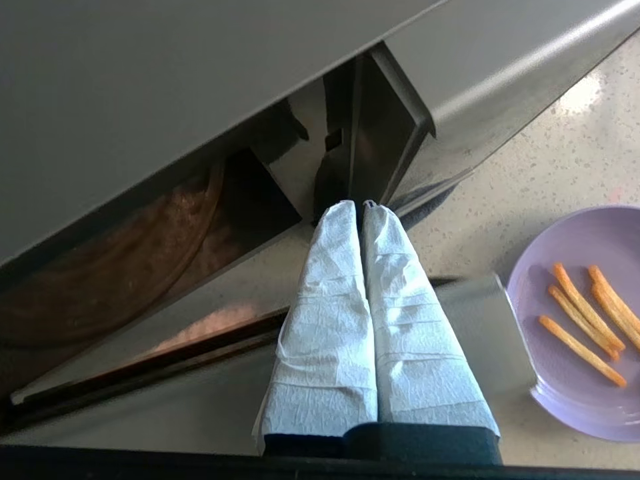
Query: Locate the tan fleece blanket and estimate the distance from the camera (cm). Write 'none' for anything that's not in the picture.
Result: none
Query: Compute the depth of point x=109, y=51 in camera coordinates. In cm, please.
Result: 11.5 centimeters
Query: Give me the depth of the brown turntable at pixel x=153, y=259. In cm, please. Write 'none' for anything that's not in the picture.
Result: 34.5 centimeters
